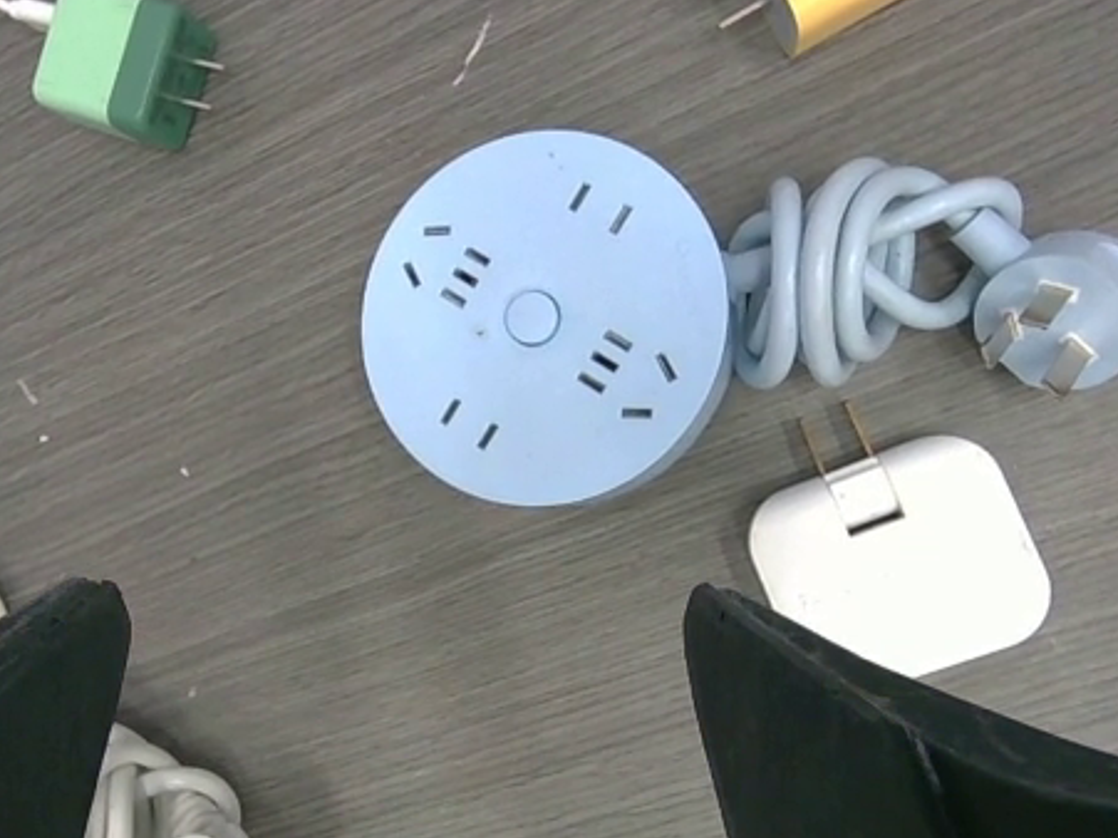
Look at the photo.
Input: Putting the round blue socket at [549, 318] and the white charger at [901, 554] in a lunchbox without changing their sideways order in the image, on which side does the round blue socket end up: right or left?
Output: Left.
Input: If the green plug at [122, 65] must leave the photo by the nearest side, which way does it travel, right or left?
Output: Left.
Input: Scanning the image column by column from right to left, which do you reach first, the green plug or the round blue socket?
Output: The round blue socket.
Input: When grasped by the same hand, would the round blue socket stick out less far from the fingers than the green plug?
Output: No.
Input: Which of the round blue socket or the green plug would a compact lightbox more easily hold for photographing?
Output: The green plug.
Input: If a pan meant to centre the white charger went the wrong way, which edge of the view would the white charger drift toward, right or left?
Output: Right.
